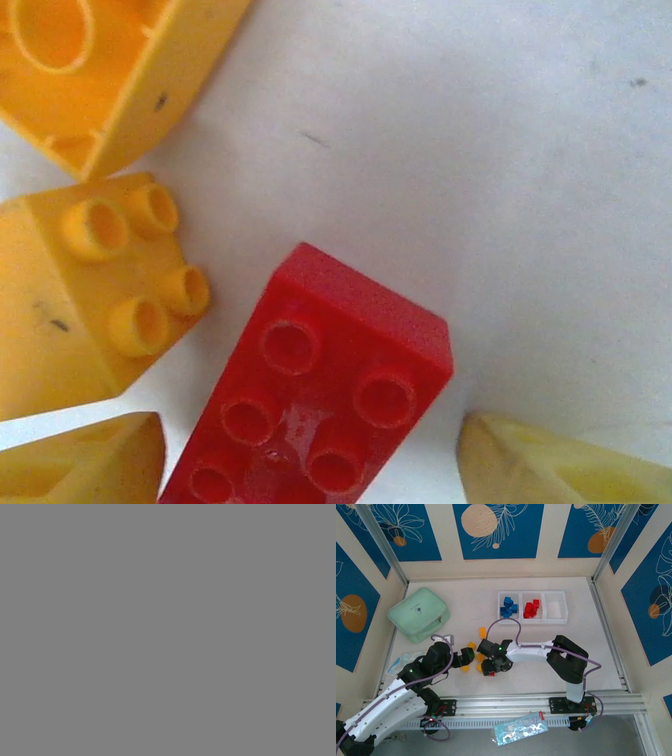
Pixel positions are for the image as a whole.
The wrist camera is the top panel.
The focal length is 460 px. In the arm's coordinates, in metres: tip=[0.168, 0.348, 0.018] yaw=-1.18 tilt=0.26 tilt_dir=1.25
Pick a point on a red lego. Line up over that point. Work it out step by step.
Red lego: pixel (312, 426)
Where the gripper would land: (316, 436)
Offset right in the image ≈ 0.003 m
Offset up in the image ≈ 0.014 m
Image right, in the arm's axes = (cos(yaw), sin(yaw)) = (cos(-1.18), sin(-1.18)) = (0.381, -0.925)
Image up, in the arm's axes = (-sin(yaw), cos(yaw)) = (0.925, 0.381)
Move = offset right · image right + offset up · image up = 0.003 · (0.381, -0.925) + 0.014 · (0.925, 0.381) = (0.014, 0.003) m
New position = tip + move = (0.168, 0.348) + (0.014, 0.003) = (0.182, 0.351) m
Length of the move = √(0.014² + 0.003²) = 0.014 m
Lined up before the move (within 0.02 m)? 0.014 < 0.02, so yes
